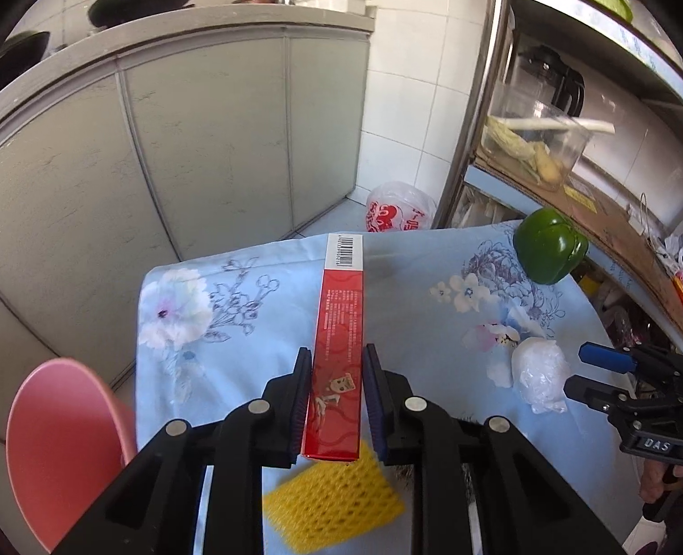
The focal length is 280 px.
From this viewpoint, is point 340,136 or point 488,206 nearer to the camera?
point 488,206

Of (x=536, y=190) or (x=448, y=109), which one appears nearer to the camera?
(x=536, y=190)

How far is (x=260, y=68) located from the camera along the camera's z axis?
464 millimetres

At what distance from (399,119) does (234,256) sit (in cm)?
82.2

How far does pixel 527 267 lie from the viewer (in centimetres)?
27.7

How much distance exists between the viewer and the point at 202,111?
16.80 inches

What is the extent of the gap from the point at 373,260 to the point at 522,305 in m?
0.172

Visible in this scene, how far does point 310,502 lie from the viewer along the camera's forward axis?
0.392 ft

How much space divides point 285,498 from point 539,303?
0.313 m

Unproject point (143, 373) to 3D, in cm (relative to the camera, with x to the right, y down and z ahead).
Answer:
(-16.0, 7.6, 17.0)

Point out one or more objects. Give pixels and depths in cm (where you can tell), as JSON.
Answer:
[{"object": "long red carton", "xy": [340, 304], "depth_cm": 14.3}, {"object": "printed bag", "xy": [398, 213], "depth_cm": 82.9}, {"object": "pink bin", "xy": [59, 452]}]

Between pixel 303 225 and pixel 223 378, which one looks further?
pixel 303 225

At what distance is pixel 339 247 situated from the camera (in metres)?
0.171

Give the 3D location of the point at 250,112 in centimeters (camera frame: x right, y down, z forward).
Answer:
(-20.5, -37.9, 52.3)

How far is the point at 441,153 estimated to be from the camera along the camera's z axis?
808 millimetres

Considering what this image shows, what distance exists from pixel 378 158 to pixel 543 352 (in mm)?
953

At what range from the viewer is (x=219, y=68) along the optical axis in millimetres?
391

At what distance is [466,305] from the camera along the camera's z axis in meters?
0.248
